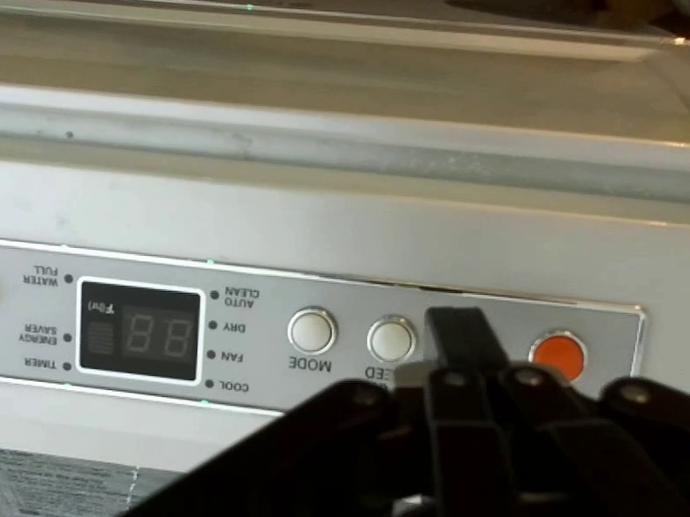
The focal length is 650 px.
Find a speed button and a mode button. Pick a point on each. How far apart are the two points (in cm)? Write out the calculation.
Speed button: at (391, 339), depth ≈ 20.6 cm
Mode button: at (312, 331), depth ≈ 20.8 cm
Gap across the image ≈ 2.6 cm
Depth gap = 20.8 − 20.6 = 0.2 cm
Straight-line distance = √(gap across the image² + depth gap²) = √(2.6² + 0.2²) = 2.6 cm
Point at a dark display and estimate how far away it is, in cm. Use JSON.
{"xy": [140, 331], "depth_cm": 21.4}
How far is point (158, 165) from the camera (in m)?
0.21
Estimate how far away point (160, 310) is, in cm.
21.2
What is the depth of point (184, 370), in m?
0.21
